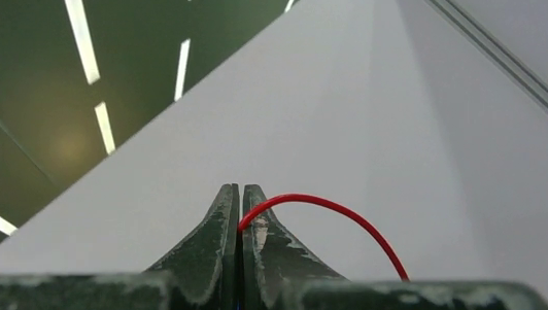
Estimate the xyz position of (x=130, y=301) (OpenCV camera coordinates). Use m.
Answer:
(-0.011, 0.011, 0.033)

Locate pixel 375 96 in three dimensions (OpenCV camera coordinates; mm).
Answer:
(194, -114, 867)

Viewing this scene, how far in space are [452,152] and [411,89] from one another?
146 mm

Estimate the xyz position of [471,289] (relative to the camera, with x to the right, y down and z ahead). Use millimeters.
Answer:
(15, 10, 35)

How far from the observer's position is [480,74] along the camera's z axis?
942 mm

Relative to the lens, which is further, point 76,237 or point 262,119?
point 262,119

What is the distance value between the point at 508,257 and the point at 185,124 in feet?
2.07

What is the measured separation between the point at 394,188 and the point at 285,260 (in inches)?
30.25

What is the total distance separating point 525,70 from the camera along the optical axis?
947mm

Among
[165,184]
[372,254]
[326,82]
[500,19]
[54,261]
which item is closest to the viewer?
[54,261]

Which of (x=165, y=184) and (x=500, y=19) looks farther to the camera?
(x=500, y=19)

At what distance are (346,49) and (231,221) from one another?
0.82 meters

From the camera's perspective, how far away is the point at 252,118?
2.603 feet

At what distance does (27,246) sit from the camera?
646 mm

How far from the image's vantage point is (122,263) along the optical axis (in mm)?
674

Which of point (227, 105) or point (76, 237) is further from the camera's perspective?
point (227, 105)

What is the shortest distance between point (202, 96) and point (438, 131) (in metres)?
0.46

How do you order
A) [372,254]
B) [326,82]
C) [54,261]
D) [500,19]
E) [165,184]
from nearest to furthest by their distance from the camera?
[54,261]
[165,184]
[372,254]
[326,82]
[500,19]

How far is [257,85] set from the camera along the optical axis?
814 millimetres

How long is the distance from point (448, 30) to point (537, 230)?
434 millimetres

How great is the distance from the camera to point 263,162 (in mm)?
777

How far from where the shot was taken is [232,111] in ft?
2.58

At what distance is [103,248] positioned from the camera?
674 mm
